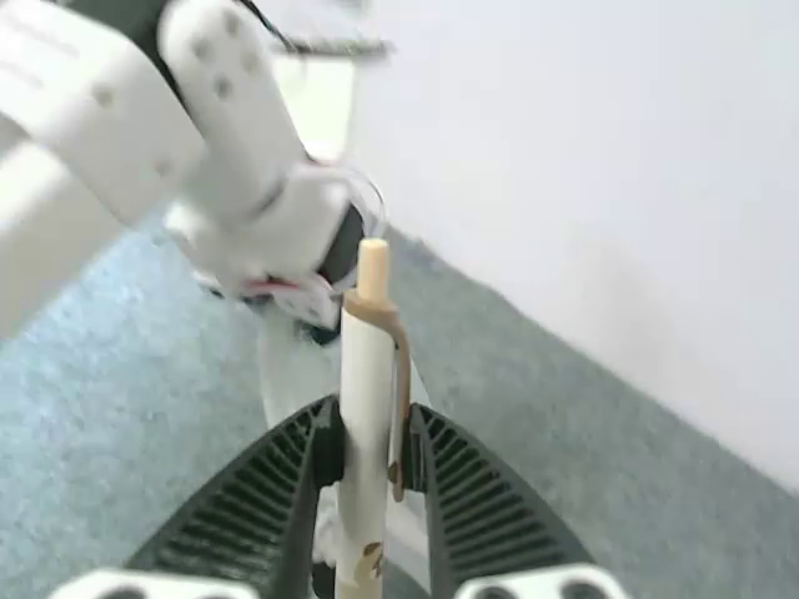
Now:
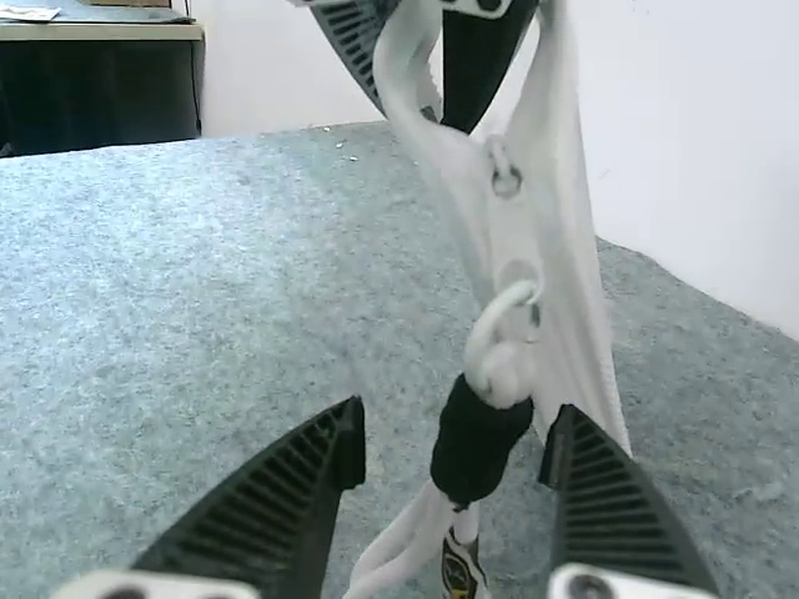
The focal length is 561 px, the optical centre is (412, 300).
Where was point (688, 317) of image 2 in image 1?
[521, 350]
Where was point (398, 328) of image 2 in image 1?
hidden
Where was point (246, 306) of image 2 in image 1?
[174, 379]
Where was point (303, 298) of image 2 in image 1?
[220, 366]
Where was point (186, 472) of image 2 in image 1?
[144, 532]
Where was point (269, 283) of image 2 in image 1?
[190, 354]
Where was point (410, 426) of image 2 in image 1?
hidden
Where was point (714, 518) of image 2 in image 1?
hidden
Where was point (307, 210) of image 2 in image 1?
hidden
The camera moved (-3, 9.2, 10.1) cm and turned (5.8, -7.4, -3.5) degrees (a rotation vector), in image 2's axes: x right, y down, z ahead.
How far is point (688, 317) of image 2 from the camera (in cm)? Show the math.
In image 1: (521, 350)
Lens distortion: small
Corrected for the turn = (521, 350) rotated by (-5.8, 7.4, 3.5) degrees = (596, 420)
Parallax in y = 420 - 317 = 103 px
Pixels from centre = 420 - 300 = 120 px
Depth = (focal length * move down - pixels from centre * move ahead) / parallax = (561 * 9.2 - 120 * 10.1) / 103 = (5161.2 - 1212) / 103 = 3949.2 / 103 = 38.3 cm
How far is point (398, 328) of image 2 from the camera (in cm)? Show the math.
In image 1: hidden, so can't triangulate
Estimated depth ≈ 34.4 cm
